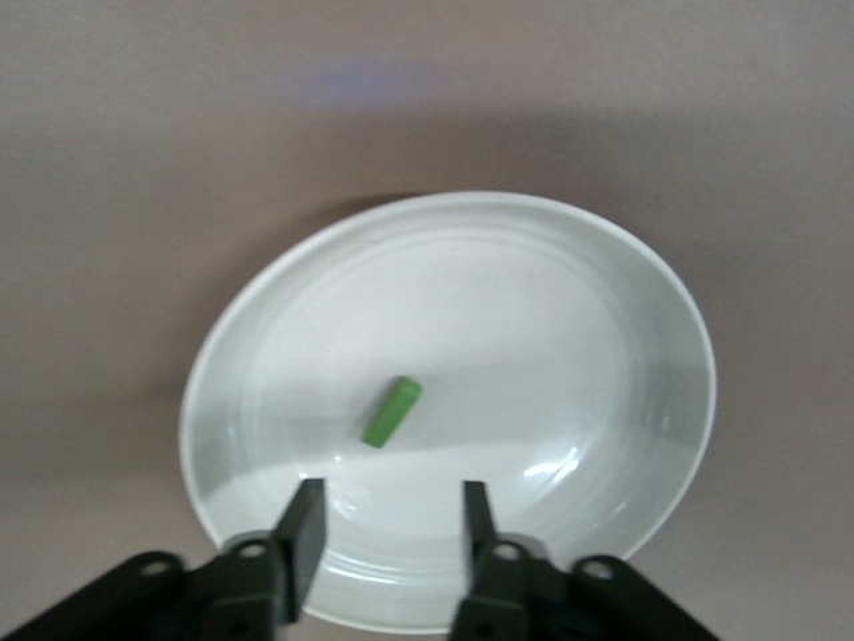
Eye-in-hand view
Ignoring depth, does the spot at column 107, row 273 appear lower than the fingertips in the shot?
no
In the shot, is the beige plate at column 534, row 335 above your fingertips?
yes
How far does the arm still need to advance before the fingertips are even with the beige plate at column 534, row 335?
4.1 cm
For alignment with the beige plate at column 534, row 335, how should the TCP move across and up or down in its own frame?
5.1 cm right; 5.0 cm up
